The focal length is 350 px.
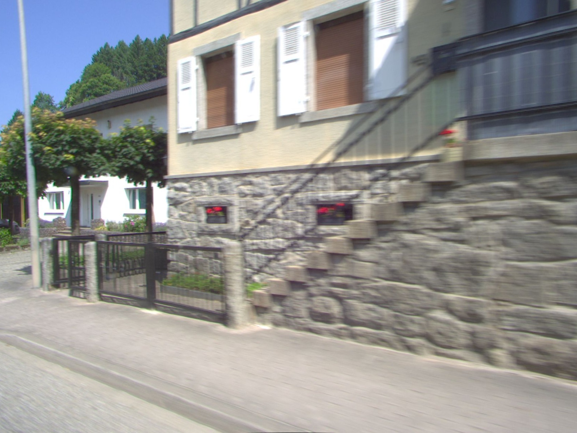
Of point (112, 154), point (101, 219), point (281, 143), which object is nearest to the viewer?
point (281, 143)

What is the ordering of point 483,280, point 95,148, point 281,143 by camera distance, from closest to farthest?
1. point 483,280
2. point 281,143
3. point 95,148

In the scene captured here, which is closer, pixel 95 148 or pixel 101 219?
pixel 95 148

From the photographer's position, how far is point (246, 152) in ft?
20.4

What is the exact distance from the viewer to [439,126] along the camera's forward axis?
4.54 m

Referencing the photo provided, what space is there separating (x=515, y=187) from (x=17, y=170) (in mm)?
9891

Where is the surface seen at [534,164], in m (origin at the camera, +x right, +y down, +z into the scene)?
(2.10, -0.42, 3.02)

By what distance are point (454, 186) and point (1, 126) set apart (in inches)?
354

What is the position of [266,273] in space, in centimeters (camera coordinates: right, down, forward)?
(-37, 93, 594)

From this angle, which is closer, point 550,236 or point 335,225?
point 550,236

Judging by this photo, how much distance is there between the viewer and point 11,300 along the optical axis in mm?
6620

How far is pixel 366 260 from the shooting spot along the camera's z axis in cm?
379

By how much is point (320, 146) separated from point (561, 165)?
311cm

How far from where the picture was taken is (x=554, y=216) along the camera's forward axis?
2.94 m

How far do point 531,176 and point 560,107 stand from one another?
56 centimetres

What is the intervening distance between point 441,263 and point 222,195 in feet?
13.7

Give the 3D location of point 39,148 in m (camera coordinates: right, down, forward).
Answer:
(-5.34, -1.40, 7.65)

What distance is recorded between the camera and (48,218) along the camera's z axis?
72.8 ft

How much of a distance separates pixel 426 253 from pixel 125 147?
27.0 ft

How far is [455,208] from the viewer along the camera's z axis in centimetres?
336

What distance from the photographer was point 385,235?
12.1 feet

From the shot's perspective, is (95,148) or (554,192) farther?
(95,148)

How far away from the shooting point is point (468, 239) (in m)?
3.27
